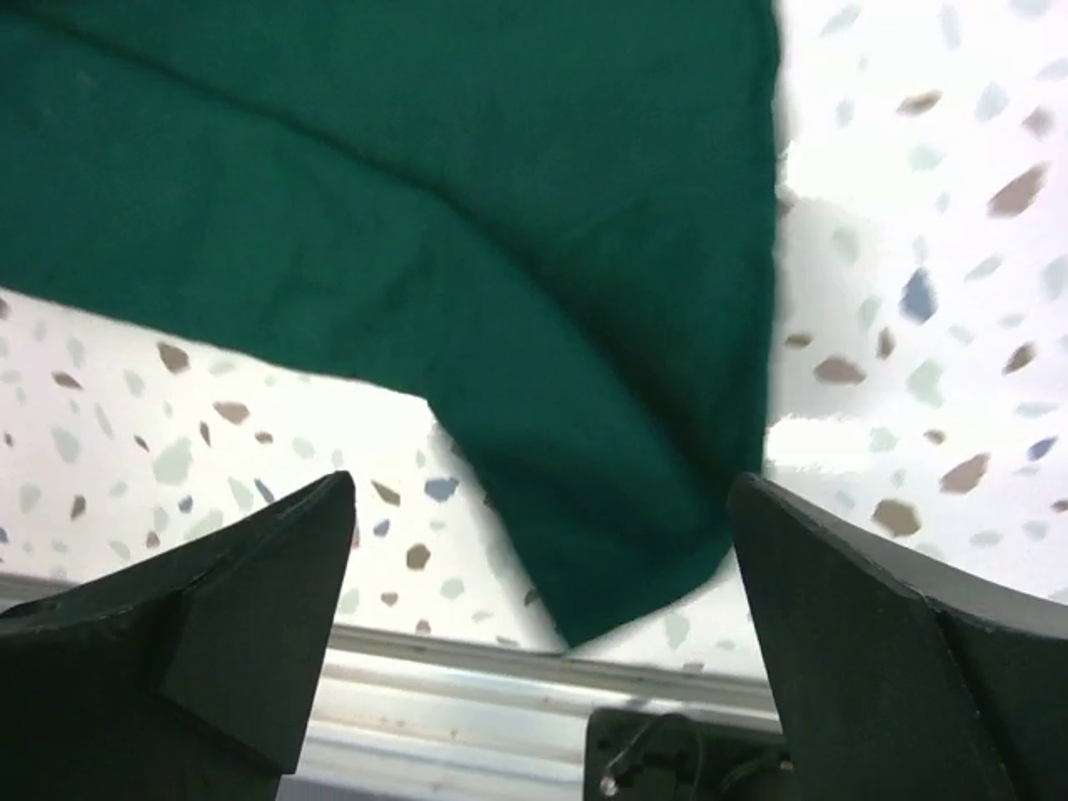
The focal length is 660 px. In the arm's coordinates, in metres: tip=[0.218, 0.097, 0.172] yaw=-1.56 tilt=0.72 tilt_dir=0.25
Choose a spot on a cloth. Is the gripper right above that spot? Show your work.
Cloth: at (494, 209)
Spot straight below the gripper: (615, 387)
Gap right in the image ≈ -0.056 m
Gap up in the image ≈ 0.081 m
Image right, in the arm's axes = (cos(yaw), sin(yaw)) = (cos(-1.56), sin(-1.56)) = (0.011, -1.000)
Image up, in the arm's axes = (-sin(yaw), cos(yaw)) = (1.000, 0.011)
Move = gap right × image right + gap up × image up = -0.056 × (0.011, -1.000) + 0.081 × (1.000, 0.011) = (0.080, 0.057) m
Target = tip + move = (0.218, 0.097) + (0.080, 0.057) = (0.298, 0.154) m
Distance to move = √(0.080² + 0.057²) = 0.098 m
Lined up (within 0.02 m)? 0.098 ≥ 0.02, so no
